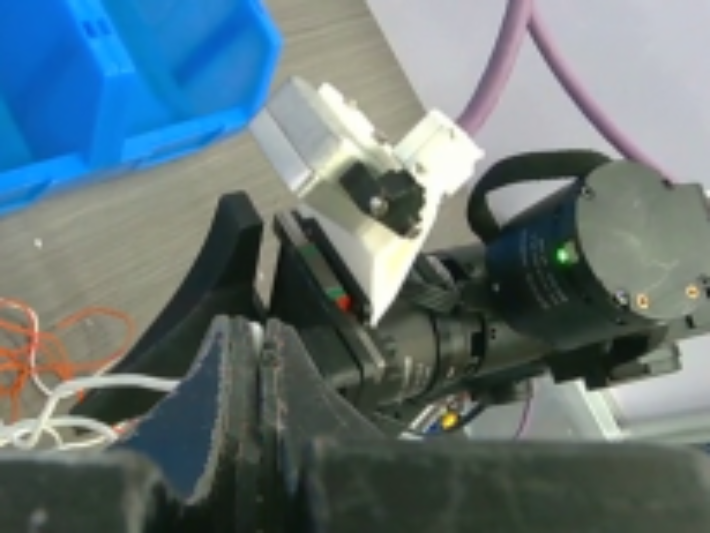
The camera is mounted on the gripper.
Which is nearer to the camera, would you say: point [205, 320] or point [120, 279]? point [205, 320]
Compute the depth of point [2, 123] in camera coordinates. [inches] 17.7
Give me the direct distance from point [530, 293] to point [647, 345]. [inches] 3.4
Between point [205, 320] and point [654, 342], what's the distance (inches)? 7.5
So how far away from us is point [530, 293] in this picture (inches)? 10.3
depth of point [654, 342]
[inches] 12.6
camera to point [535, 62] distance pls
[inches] 31.2
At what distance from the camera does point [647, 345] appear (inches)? 12.5
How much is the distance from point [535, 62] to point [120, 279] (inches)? 20.8
